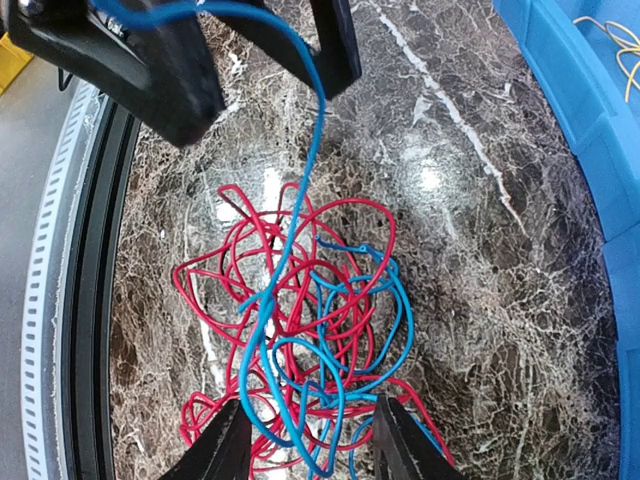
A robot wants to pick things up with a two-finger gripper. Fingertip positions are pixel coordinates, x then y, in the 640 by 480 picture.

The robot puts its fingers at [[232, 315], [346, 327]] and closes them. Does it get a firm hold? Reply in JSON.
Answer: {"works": true}

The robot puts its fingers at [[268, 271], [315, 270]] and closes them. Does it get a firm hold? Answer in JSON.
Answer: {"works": true}

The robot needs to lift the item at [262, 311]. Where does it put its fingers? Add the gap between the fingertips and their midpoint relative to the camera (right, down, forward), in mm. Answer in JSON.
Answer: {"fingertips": [[263, 264], [323, 262]], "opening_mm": 27, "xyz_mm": [-8, 9, 144]}

